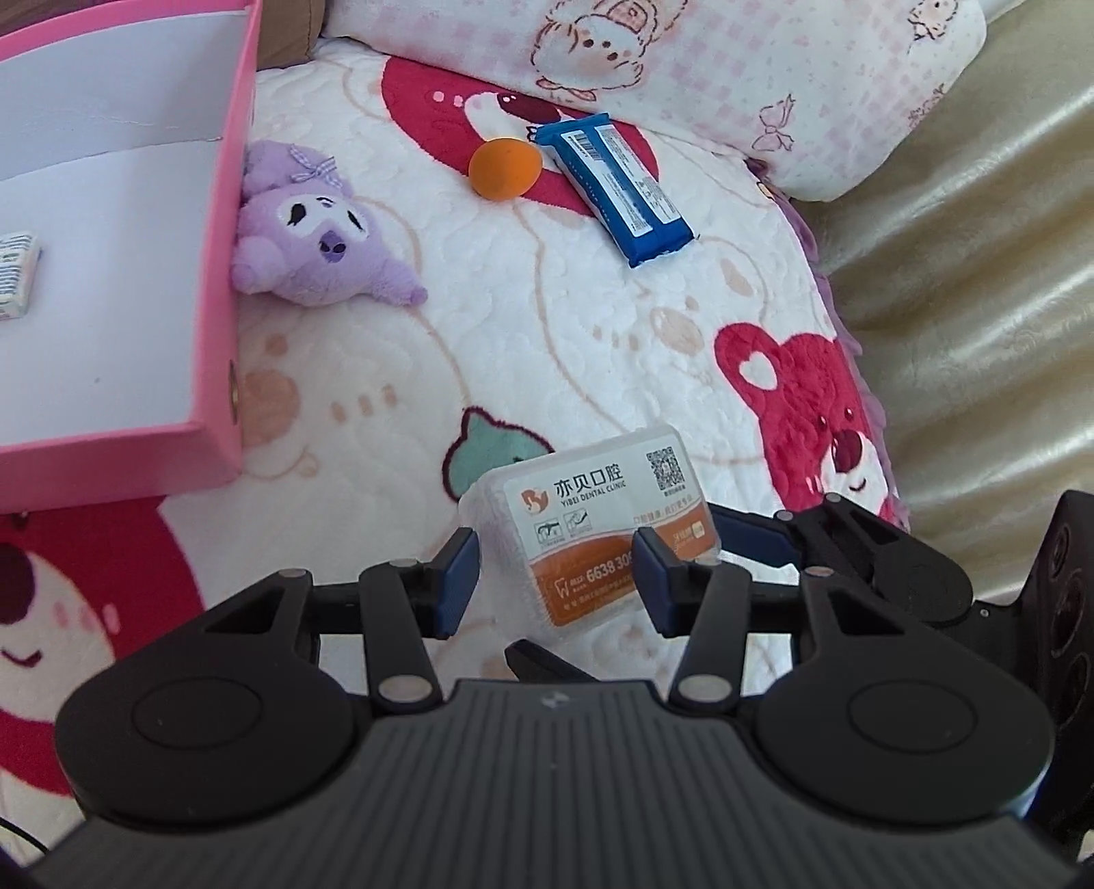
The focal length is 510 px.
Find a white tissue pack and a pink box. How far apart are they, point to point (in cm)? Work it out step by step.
White tissue pack: pixel (556, 520), depth ≈ 15.3 cm
Pink box: pixel (161, 322), depth ≈ 18.7 cm
Difference across the image ≈ 20.1 cm
Depth difference = 18.7 - 15.3 = 3.4 cm
Total distance = sqrt(difference across the image^2 + depth difference^2) = sqrt(20.1^2 + 3.4^2) = 20.4 cm
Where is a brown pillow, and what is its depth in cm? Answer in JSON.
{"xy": [290, 22], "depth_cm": 21.6}
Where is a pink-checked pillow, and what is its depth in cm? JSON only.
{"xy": [814, 87], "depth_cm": 36.5}
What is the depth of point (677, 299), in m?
0.35
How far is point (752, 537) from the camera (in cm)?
18.6
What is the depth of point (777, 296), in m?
0.40
